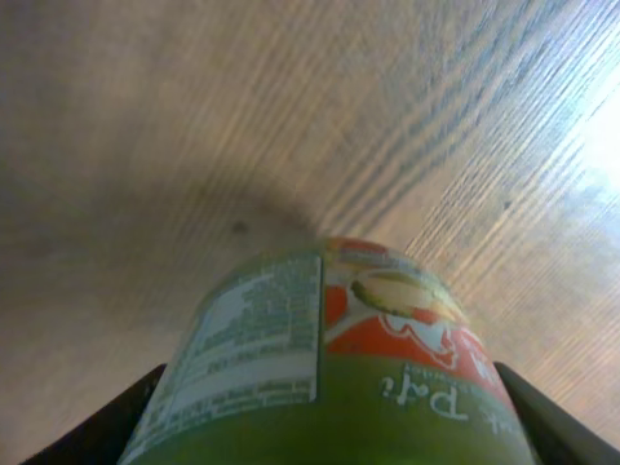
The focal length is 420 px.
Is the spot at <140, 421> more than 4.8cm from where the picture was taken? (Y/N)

Y

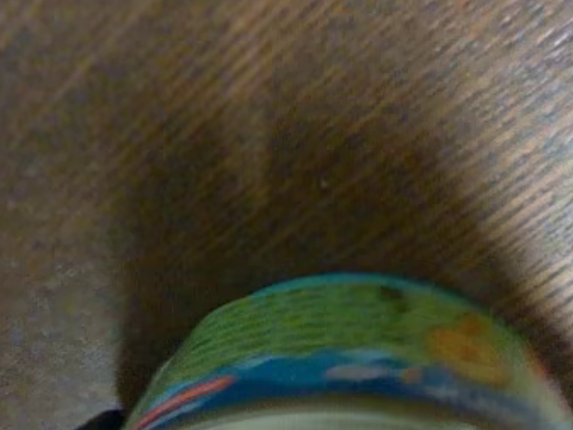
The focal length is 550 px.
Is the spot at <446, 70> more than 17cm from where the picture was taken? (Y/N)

N

